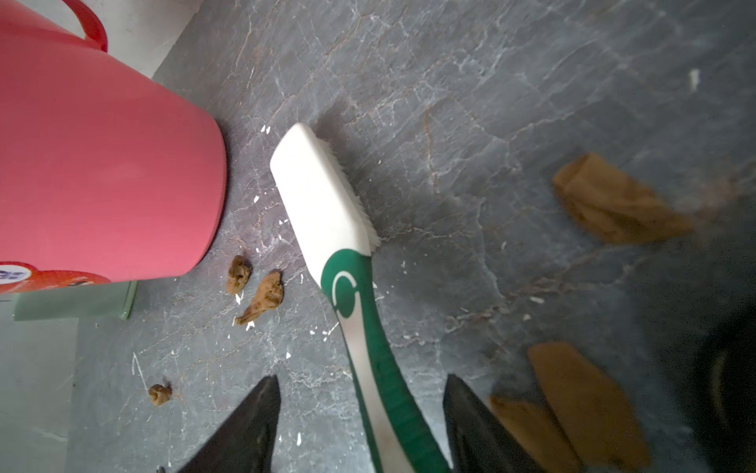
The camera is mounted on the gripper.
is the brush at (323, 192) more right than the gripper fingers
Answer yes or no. No.
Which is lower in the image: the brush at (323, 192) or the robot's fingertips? The robot's fingertips.
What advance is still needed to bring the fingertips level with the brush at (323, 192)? 2.5 inches.
